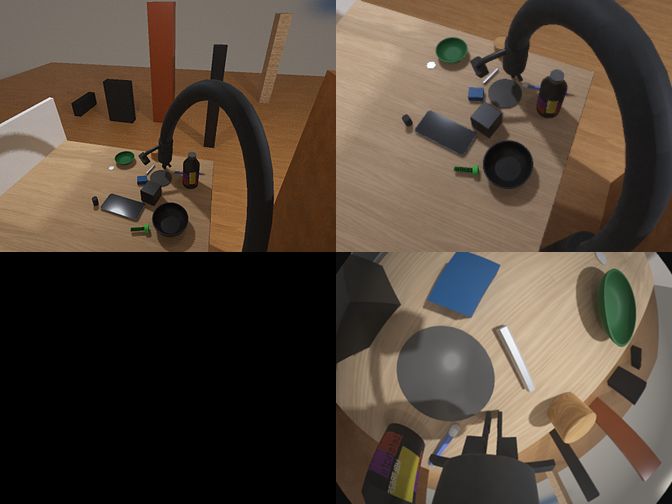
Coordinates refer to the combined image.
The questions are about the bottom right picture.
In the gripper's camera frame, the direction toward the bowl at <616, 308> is up.
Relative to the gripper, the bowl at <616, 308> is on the right.
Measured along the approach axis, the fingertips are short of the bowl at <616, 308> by 0.021 m.
